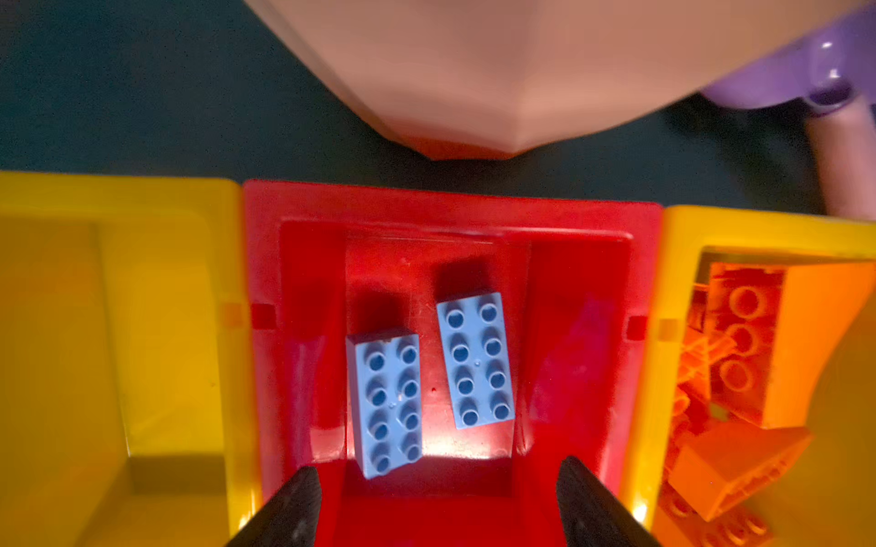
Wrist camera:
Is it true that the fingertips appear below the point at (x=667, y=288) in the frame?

yes

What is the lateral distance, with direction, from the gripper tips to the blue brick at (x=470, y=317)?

right: 2.0 centimeters

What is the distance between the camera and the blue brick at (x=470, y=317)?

15.0 centimeters

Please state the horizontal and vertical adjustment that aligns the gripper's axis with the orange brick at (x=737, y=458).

right: 13.7 centimeters; down: 3.4 centimeters

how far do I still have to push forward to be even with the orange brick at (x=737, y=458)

2.8 centimeters

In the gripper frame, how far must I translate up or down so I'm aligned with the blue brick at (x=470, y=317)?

up: 1.1 centimeters

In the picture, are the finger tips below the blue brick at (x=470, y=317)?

yes

